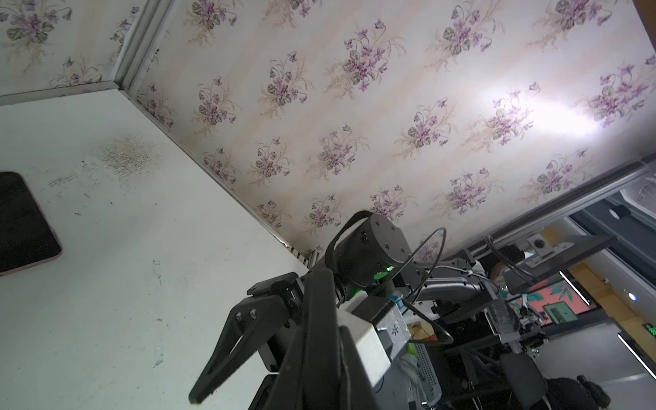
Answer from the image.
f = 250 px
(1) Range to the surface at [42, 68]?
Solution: 47.4 cm
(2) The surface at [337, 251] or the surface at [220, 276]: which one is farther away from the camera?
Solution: the surface at [220, 276]
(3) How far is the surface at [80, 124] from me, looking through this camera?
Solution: 50.0 cm
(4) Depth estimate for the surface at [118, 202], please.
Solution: 47.9 cm
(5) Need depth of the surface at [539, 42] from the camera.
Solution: 54.9 cm
